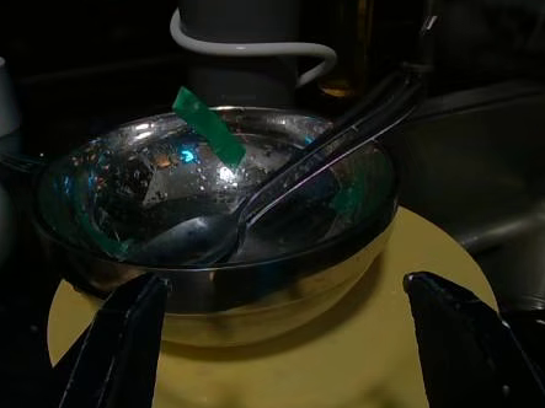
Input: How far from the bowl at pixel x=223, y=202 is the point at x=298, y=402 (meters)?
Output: Approximately 0.115 meters.
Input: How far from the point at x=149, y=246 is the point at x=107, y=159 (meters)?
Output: Approximately 0.057 meters.
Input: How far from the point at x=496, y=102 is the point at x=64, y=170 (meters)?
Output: Approximately 0.543 meters.
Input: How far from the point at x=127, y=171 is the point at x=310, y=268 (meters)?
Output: Approximately 0.127 meters.
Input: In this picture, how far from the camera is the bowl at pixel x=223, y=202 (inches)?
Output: Approximately 10.9 inches.
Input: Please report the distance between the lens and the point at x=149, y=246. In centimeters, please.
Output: Approximately 24.0 centimeters.
